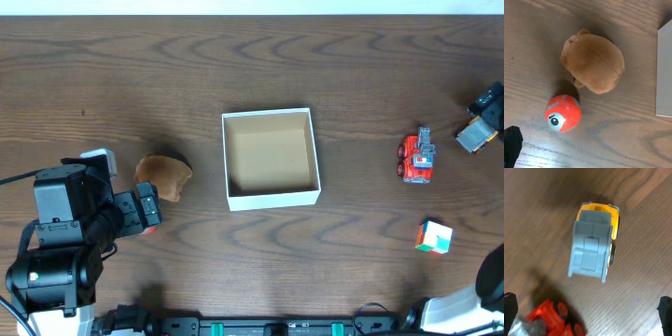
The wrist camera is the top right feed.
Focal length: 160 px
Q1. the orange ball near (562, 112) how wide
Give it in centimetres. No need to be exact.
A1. roughly 6 centimetres

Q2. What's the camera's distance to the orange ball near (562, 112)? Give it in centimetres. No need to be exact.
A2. roughly 24 centimetres

